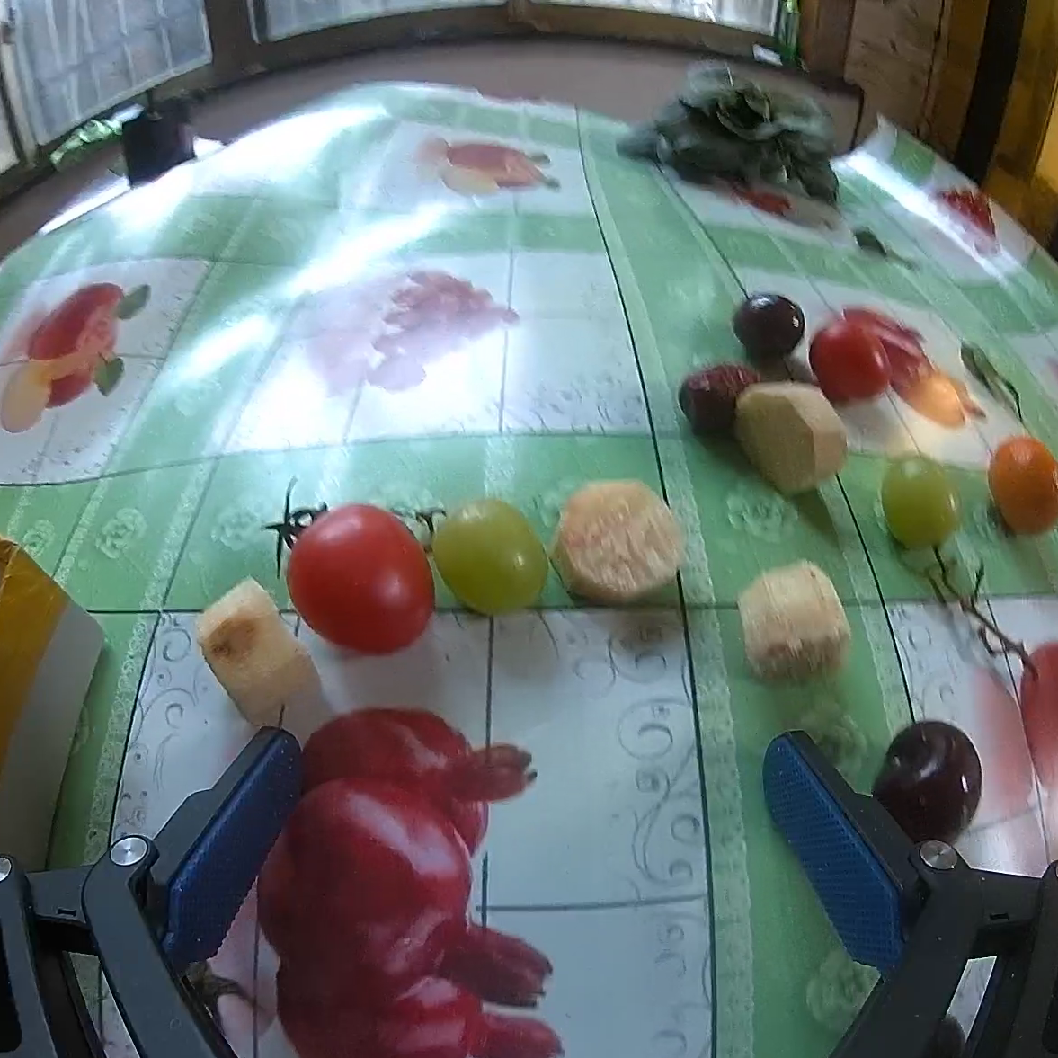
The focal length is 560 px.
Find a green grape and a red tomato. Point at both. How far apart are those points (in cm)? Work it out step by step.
Green grape: at (492, 555), depth ~ 11.9 cm
Red tomato: at (361, 578), depth ~ 11.0 cm
Offset across the image ~ 2.7 cm
Depth offset = 11.9 - 11.0 = 0.9 cm
Straight-line distance = sqrt(offset across the image**2 + depth offset**2) = sqrt(2.7**2 + 0.9**2) = 2.8 cm
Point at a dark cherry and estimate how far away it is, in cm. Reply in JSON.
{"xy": [929, 780], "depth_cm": 8.7}
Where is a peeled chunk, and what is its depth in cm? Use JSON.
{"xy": [617, 540], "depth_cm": 12.6}
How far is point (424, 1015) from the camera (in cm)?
8.4
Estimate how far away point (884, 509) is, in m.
0.140
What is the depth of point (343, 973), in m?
0.087
